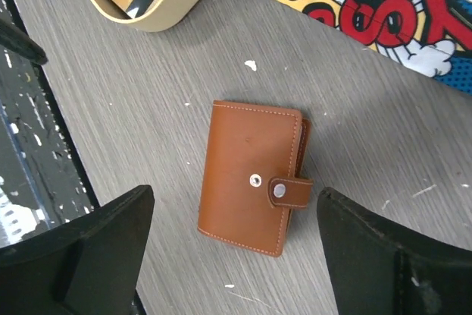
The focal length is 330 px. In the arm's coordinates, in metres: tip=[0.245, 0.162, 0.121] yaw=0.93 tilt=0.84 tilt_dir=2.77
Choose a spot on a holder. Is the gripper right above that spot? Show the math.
Holder: at (251, 177)
Spot straight below the gripper: (268, 172)
Gap right in the picture ≈ -0.012 m
Gap up in the picture ≈ -0.004 m
Picture right, in the arm's axes = (cos(yaw), sin(yaw)) = (cos(0.93), sin(0.93)) = (0.598, 0.802)
Picture up, in the arm's axes = (-sin(yaw), cos(yaw)) = (-0.802, 0.598)
Move = gap right * picture right + gap up * picture up = -0.012 * (0.598, 0.802) + (-0.004) * (-0.802, 0.598) = (-0.004, -0.012) m
New position = tip + move = (0.245, 0.162) + (-0.004, -0.012) = (0.241, 0.150) m
Length of the move = sqrt((-0.004)^2 + (-0.012)^2) = 0.013 m
Lined up (within 0.02 m)? 0.013 < 0.02, so yes
